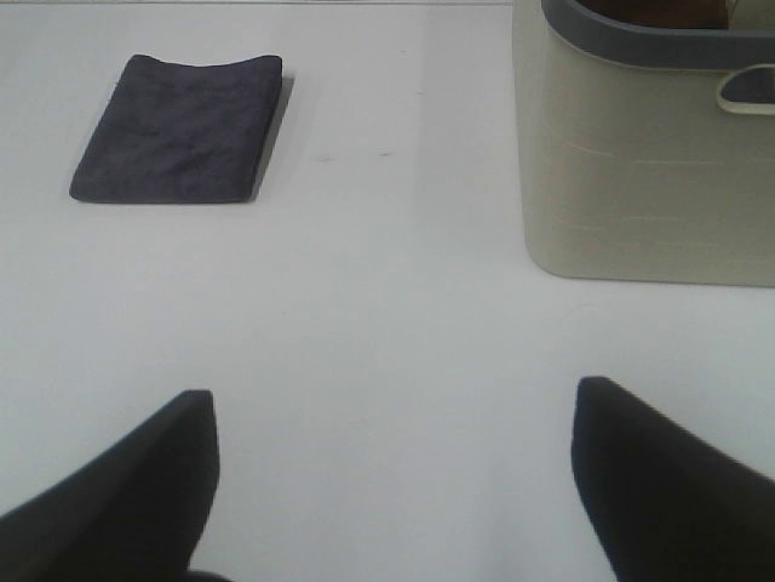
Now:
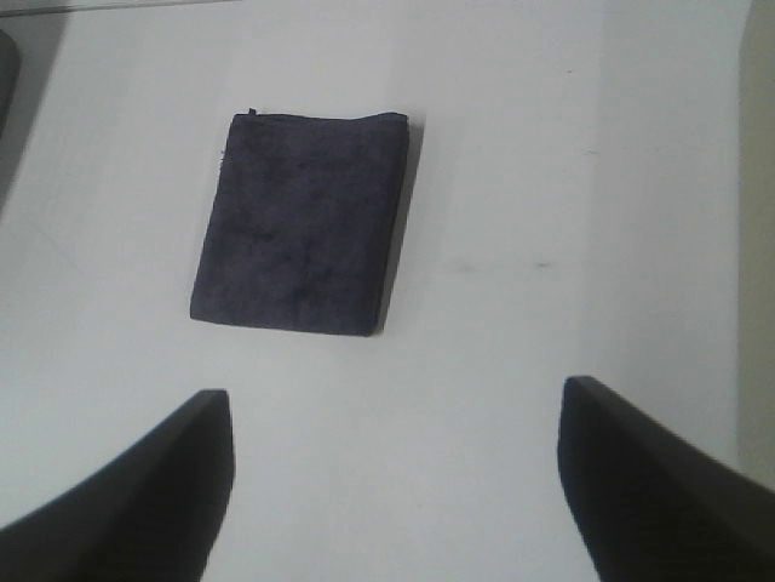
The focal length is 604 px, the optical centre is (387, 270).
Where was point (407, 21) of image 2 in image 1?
[281, 20]
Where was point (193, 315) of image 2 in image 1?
[73, 191]
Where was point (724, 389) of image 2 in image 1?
[516, 217]
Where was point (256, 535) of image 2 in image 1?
[119, 355]
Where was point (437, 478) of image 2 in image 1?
[300, 292]
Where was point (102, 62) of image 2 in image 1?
[5, 34]
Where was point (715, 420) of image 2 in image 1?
[511, 234]
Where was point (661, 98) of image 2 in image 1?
[463, 65]
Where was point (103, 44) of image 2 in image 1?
[9, 23]
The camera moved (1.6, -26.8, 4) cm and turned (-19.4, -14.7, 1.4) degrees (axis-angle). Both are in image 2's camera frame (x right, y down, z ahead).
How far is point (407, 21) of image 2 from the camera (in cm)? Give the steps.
Match in image 1: (281, 20)
Lens distortion: small
Without the rotation = (281, 20) rotated by (19.4, 14.7, -1.4) degrees = (422, -264)
Disparity in y = -264 - 21 = -285 px
Pixels from centre = -264 - 270 = -534 px
Depth = (focal length * move down - pixels from centre * move ahead) / disparity = (604 * (-26.8) - (-534) * 4) / (-285) = (-16187.2 - (-2136)) / (-285) = -14051.2 / (-285) = 49.3 cm
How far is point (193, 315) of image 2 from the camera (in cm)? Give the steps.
Match in image 1: (73, 191)
Lens distortion: small
Without the rotation = (73, 191) rotated by (19.4, 14.7, -1.4) degrees = (226, -11)
Disparity in y = -11 - 315 = -326 px
Pixels from centre = -11 - 270 = -281 px
Depth = (focal length * move down - pixels from centre * move ahead) / disparity = (604 * (-26.8) - (-281) * 4) / (-326) = (-16187.2 - (-1124)) / (-326) = -15063.2 / (-326) = 46.2 cm
